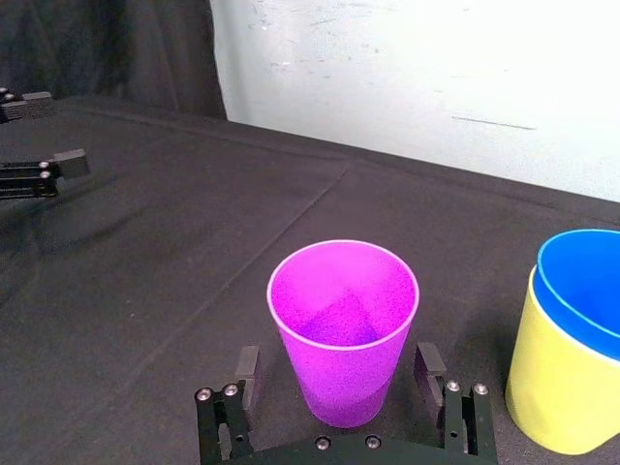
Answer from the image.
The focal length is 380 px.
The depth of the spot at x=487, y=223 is 0.32 metres.
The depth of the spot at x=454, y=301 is 0.26 metres.
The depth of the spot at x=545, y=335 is 0.14 metres.
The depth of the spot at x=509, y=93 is 0.56 metres.
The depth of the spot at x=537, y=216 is 0.33 metres.
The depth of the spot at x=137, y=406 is 0.21 metres.
